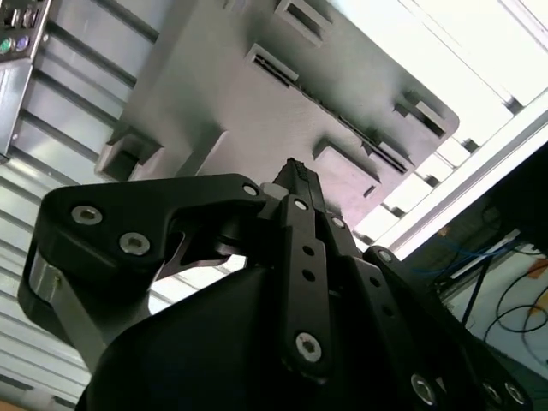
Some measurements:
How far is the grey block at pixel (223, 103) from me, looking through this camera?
0.257 metres.
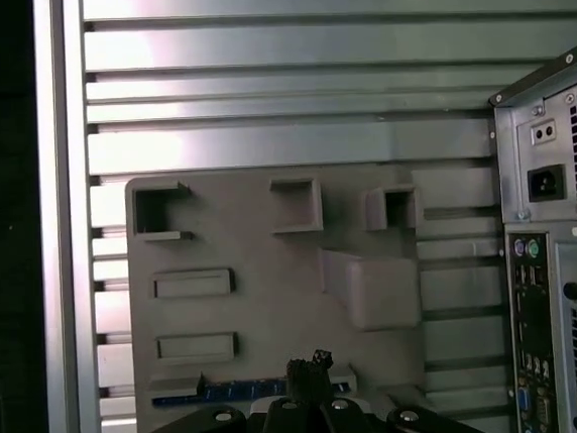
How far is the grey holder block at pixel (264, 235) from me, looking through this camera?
0.298 metres.
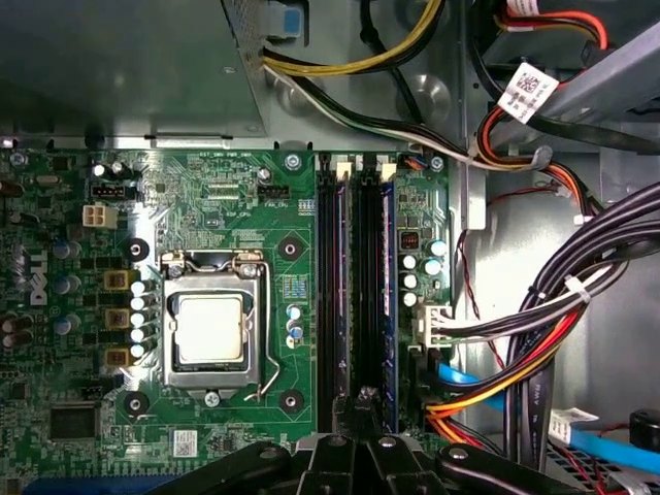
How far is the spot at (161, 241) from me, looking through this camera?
0.199 metres.
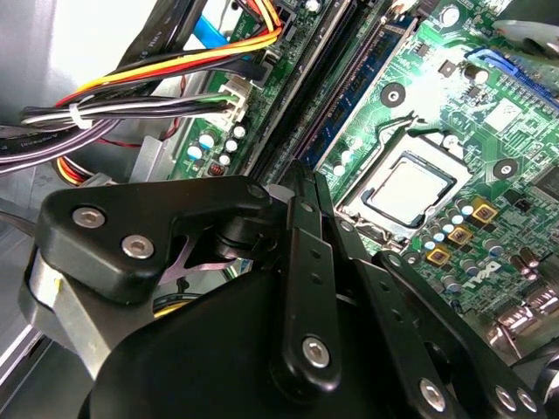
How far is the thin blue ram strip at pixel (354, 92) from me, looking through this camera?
0.165 metres.
